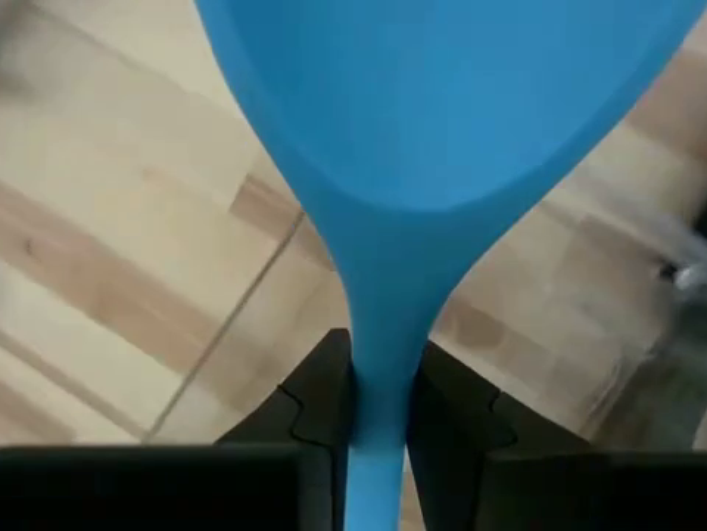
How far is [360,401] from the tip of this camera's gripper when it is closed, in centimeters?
2.0

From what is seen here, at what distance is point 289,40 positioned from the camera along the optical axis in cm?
6.8

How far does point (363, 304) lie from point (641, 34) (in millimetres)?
55

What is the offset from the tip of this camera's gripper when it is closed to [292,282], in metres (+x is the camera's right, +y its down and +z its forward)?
(-0.037, -0.010, 0.138)

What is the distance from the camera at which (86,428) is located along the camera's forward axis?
0.261 m

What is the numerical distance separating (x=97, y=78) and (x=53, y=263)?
0.105m

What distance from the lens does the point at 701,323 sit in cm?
21.6

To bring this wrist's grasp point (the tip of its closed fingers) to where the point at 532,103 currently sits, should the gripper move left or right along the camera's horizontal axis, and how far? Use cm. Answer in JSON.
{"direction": "right", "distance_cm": 2.0}

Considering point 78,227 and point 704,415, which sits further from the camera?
point 78,227

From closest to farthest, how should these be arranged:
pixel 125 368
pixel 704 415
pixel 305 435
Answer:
pixel 305 435 < pixel 704 415 < pixel 125 368

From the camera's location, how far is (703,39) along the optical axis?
0.227 m

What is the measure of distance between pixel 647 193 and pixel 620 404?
0.101 meters

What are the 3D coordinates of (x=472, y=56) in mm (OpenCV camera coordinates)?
(17, -30, 70)

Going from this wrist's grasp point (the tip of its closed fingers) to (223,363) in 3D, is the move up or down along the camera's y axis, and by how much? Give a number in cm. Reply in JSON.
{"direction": "down", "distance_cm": 3.3}

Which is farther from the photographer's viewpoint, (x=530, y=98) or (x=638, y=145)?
(x=638, y=145)

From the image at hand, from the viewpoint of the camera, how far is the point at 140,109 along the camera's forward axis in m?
0.253

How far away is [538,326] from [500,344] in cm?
2.0

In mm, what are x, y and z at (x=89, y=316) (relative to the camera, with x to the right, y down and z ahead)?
(-147, 28, 259)

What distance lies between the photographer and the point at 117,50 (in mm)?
253

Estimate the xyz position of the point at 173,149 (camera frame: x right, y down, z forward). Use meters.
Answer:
(-0.097, -0.062, 0.252)

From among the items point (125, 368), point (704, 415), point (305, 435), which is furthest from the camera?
point (125, 368)

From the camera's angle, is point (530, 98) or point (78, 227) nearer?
point (530, 98)

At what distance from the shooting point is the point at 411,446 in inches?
3.50

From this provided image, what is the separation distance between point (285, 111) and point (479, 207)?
0.103 ft

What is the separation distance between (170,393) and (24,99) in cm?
18.3

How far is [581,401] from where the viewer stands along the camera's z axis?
237 mm

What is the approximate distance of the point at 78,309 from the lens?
25.9 centimetres
